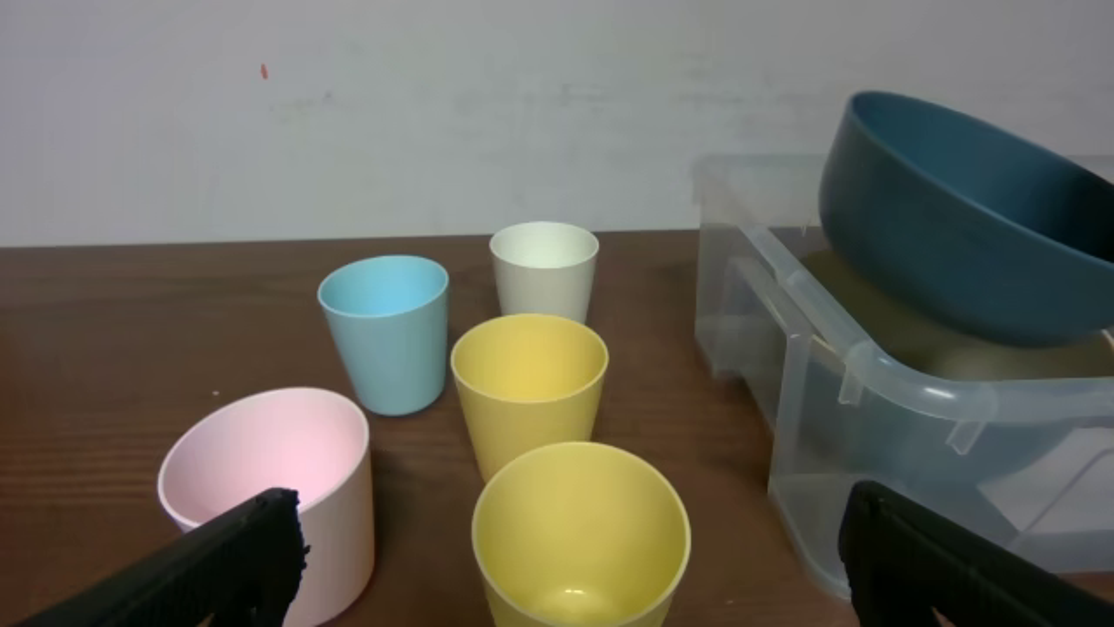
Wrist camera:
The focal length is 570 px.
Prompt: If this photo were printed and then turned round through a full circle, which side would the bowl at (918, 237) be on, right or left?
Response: right

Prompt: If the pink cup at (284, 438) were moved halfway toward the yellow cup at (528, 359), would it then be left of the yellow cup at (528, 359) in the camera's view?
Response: yes

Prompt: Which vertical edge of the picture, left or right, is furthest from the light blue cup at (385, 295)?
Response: right

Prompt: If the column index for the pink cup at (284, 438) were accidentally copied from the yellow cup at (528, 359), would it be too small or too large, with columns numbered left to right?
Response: too large

